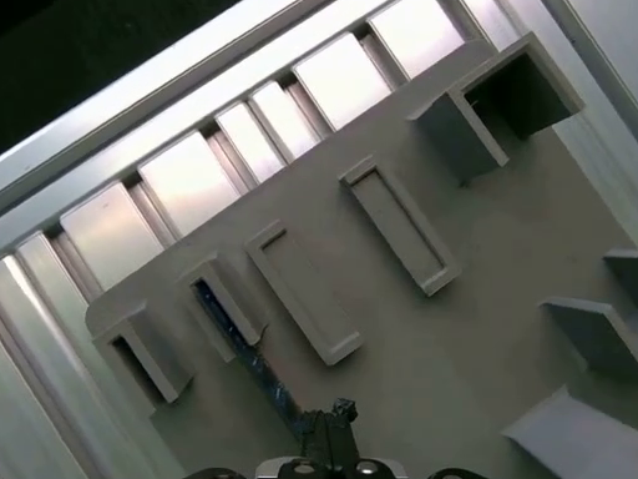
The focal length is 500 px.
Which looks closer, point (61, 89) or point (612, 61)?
point (612, 61)

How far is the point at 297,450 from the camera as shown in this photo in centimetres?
20.2

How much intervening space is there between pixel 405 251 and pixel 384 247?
0.036ft

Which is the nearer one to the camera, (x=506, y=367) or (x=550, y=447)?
(x=550, y=447)

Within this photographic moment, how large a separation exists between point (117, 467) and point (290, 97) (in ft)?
0.568

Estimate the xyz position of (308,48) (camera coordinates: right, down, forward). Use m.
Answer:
(-0.005, -0.083, 0.212)

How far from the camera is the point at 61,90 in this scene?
0.972 meters

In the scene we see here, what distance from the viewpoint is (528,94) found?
0.187 meters

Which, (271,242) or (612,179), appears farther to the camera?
(612,179)

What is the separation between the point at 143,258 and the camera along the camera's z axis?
204 mm

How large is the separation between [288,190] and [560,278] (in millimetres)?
119

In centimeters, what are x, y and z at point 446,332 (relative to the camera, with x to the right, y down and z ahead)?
(5.2, 3.8, 20.8)

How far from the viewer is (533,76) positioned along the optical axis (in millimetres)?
178

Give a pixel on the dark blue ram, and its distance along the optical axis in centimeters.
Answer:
[249, 356], 18.3 centimeters

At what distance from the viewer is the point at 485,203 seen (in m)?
0.209

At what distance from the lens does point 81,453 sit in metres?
0.203

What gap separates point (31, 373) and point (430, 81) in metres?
0.209

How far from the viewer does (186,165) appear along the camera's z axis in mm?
207
